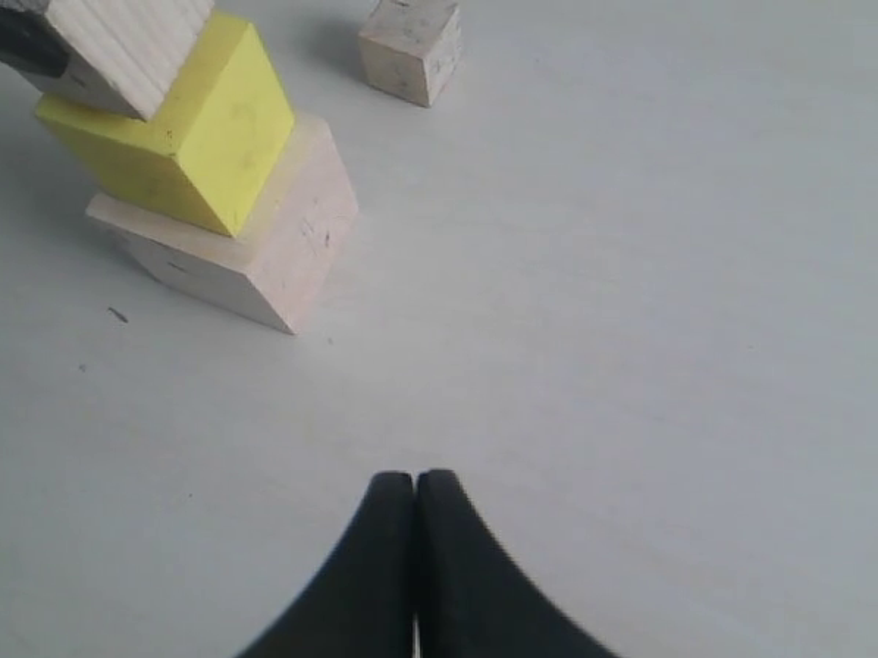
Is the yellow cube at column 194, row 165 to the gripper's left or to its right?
Should be left.

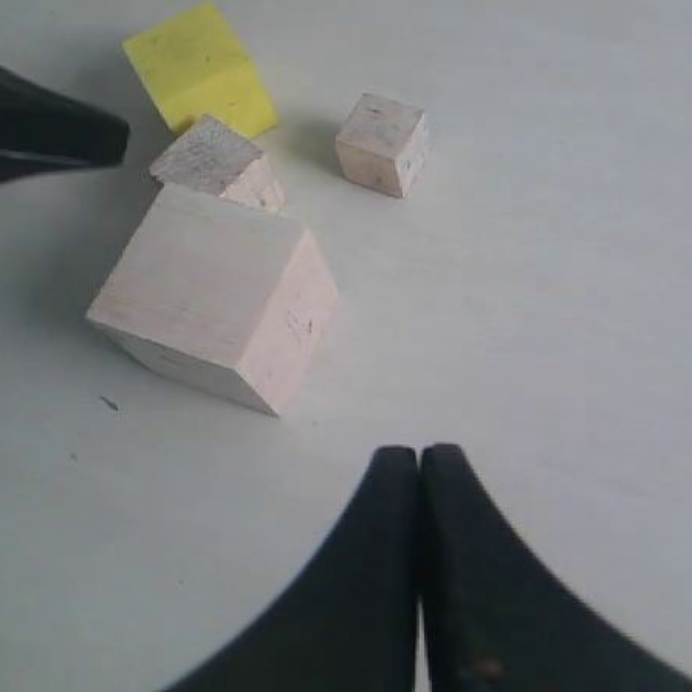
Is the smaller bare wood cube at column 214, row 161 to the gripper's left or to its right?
Should be left.

